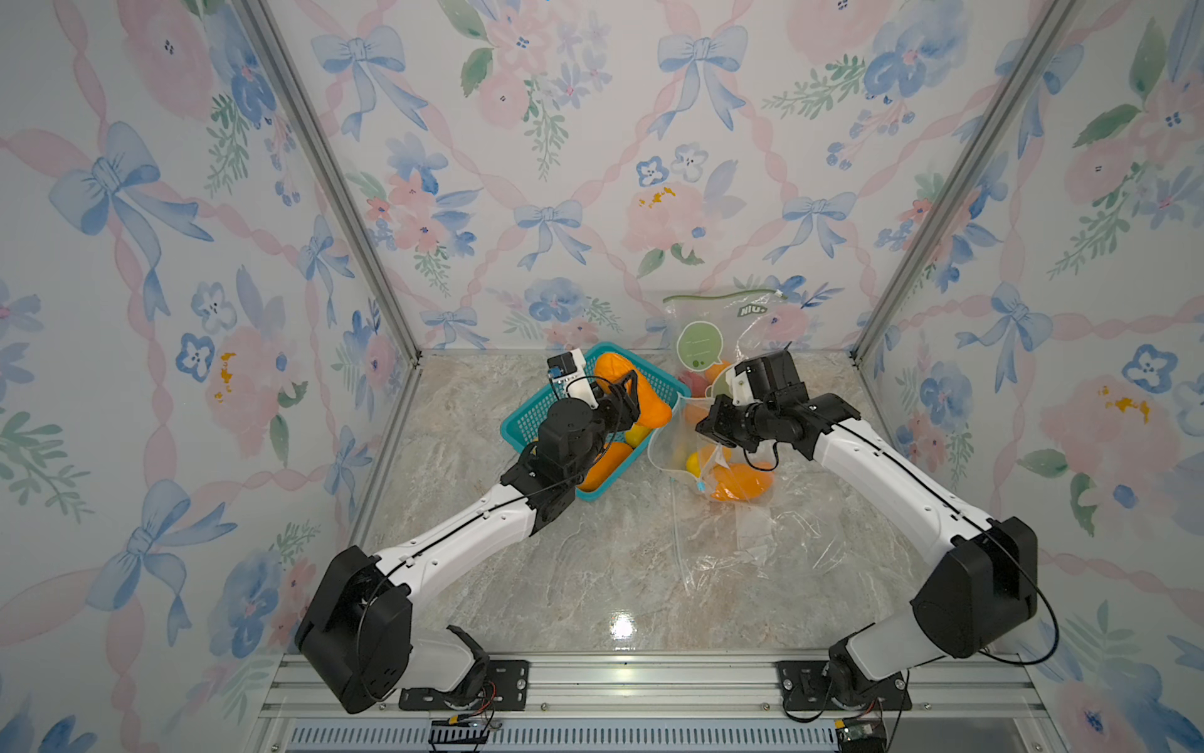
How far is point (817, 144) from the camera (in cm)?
87.3
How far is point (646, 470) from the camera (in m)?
1.018
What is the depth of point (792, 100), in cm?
81.9
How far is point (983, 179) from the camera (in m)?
0.870
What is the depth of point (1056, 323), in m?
0.726
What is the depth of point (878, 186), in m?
0.932
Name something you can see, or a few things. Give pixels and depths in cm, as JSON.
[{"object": "clear zip-top bag green print", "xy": [707, 331], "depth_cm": 97.5}]
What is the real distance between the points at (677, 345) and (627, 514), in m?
0.361
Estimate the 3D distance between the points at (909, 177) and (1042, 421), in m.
0.508
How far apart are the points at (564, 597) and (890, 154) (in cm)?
102.2
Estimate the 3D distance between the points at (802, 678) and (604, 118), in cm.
100.9
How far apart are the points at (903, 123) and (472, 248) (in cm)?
87.1
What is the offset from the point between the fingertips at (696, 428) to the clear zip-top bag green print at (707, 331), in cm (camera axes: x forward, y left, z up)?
13.5, -4.9, 19.5
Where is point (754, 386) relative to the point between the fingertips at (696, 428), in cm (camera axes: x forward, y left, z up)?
-16.3, -5.4, 6.9
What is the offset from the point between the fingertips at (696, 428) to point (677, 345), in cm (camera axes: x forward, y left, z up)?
13.0, 1.5, 16.4
